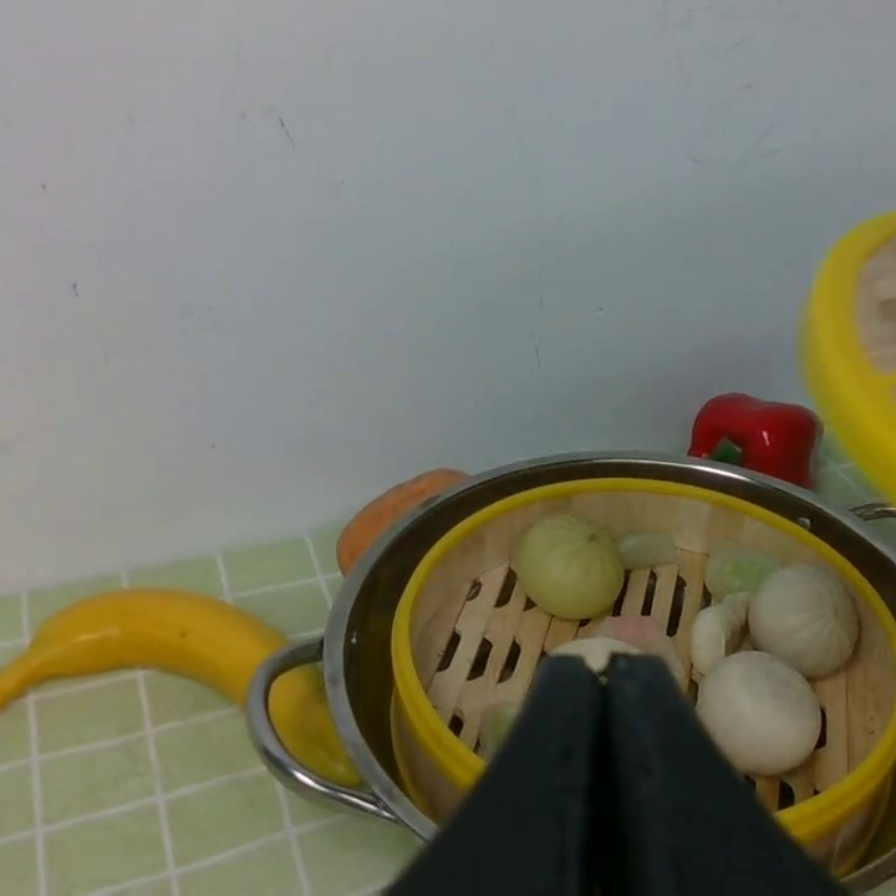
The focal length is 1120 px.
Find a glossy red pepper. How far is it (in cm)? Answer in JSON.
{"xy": [759, 429], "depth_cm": 62.5}
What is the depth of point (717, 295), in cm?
65.3
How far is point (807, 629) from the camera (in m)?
0.468
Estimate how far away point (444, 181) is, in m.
0.540
